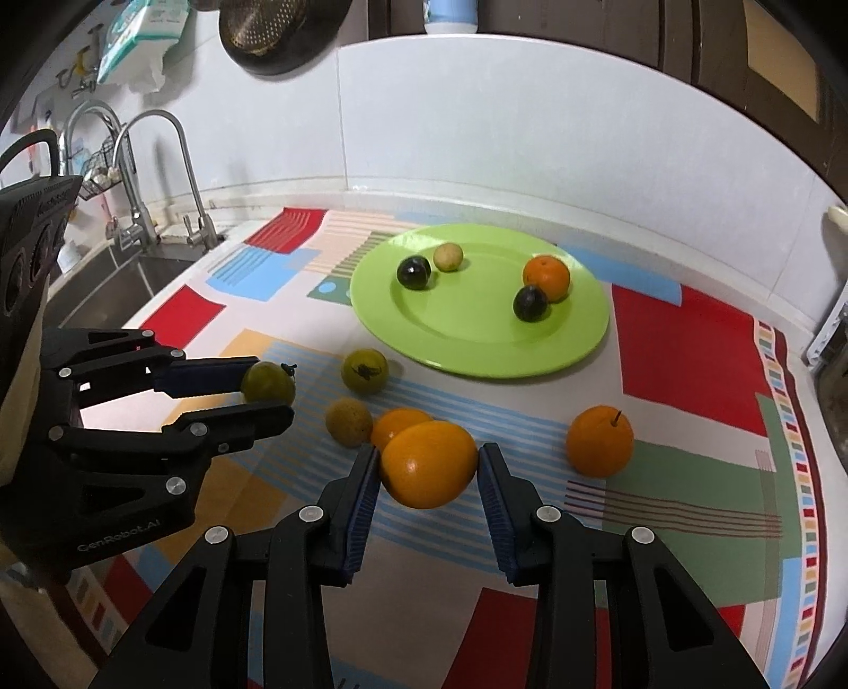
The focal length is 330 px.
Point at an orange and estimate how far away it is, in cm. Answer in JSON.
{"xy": [428, 465], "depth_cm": 10.3}
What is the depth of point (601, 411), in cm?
15.8
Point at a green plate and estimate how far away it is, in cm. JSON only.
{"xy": [460, 324], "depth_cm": 24.7}
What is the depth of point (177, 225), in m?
0.499
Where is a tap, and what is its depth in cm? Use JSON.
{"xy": [207, 235], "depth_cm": 39.0}
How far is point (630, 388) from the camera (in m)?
0.207
